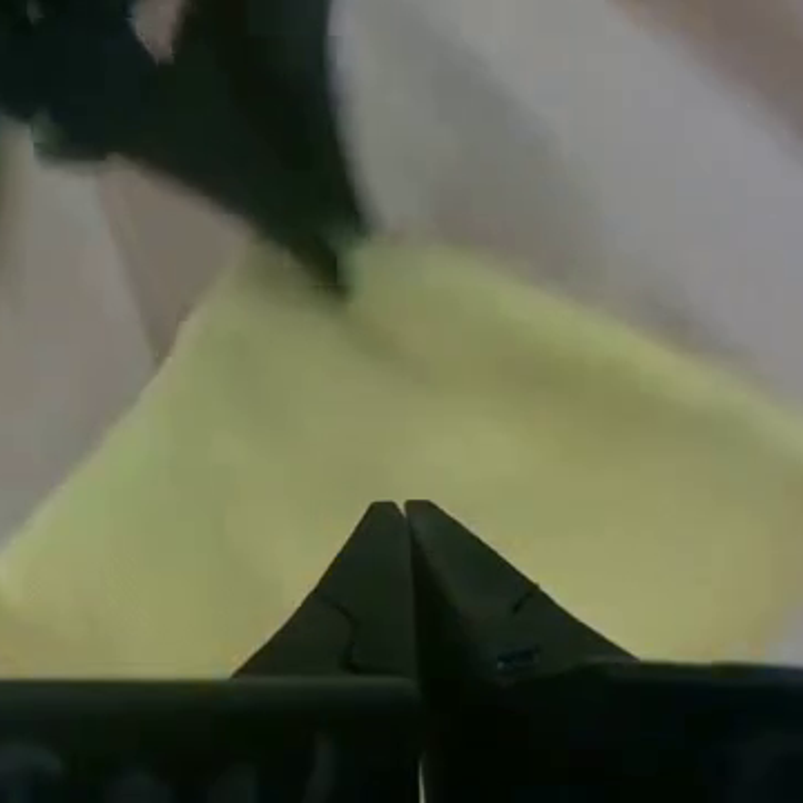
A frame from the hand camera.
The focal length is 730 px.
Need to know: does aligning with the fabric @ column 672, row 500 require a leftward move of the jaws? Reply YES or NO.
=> NO
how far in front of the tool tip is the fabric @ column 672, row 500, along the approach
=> 39 millimetres
